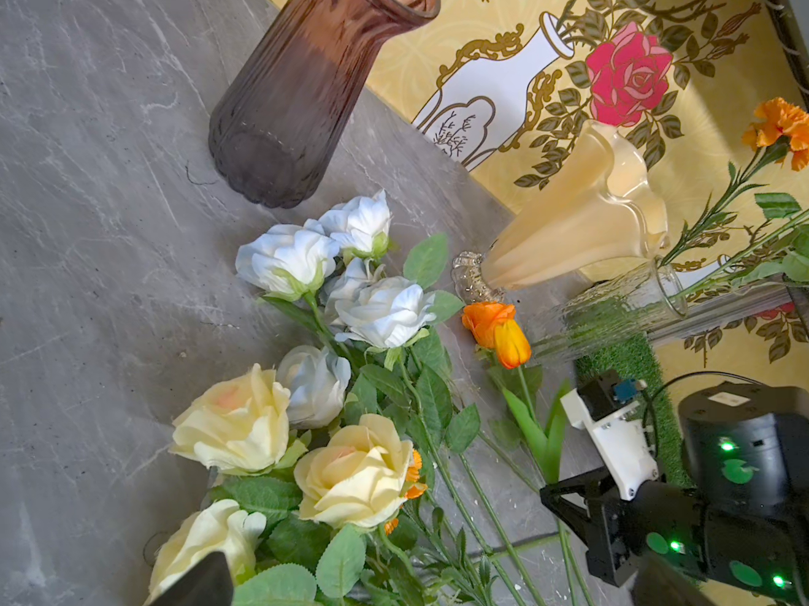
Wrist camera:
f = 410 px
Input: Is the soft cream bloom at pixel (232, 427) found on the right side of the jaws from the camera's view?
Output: No.
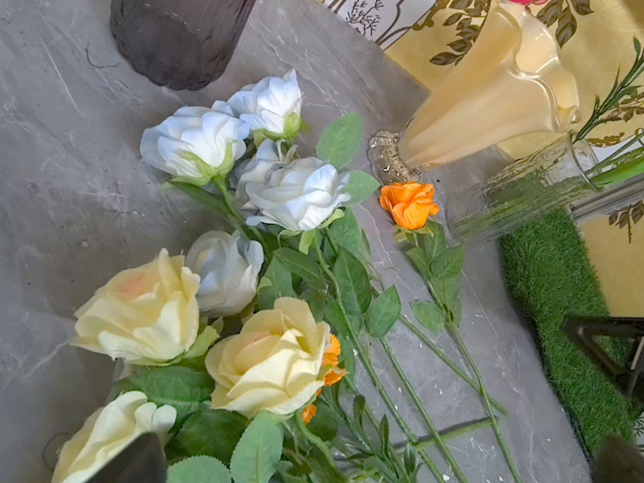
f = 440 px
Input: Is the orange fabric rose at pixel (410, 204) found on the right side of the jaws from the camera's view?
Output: Yes.
